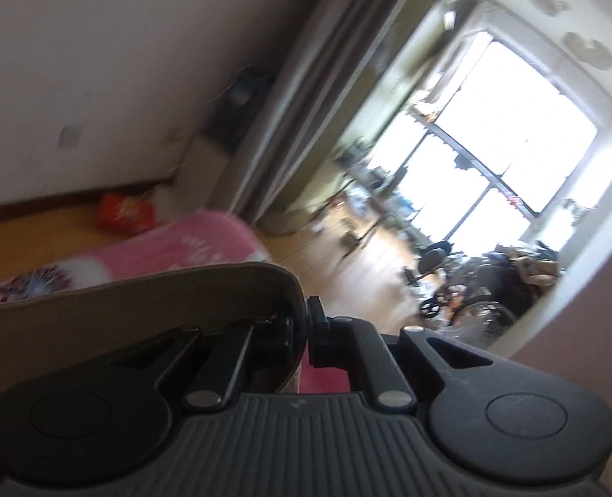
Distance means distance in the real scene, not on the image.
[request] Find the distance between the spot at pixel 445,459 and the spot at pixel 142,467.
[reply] 52 mm or so.
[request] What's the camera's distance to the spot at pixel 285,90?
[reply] 1274 mm.
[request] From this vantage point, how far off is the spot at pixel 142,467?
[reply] It's 40 mm away.
